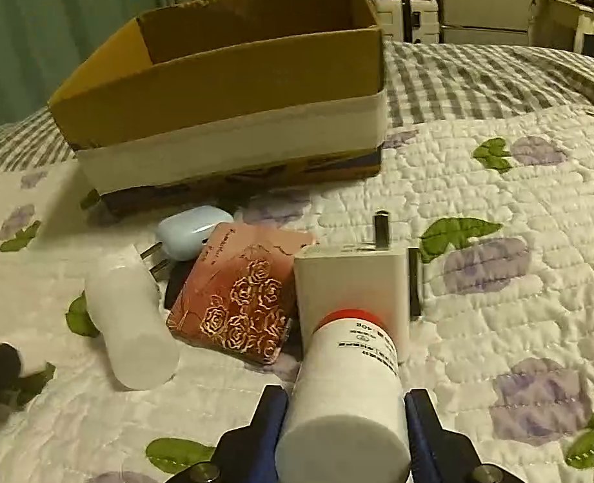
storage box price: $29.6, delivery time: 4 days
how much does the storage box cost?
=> the storage box costs $29.6.
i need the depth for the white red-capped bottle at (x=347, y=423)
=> 0.082 m
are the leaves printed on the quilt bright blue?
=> no, they're green
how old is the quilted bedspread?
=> can't tell from the photo
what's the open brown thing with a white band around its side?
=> it's an open cardboard box.
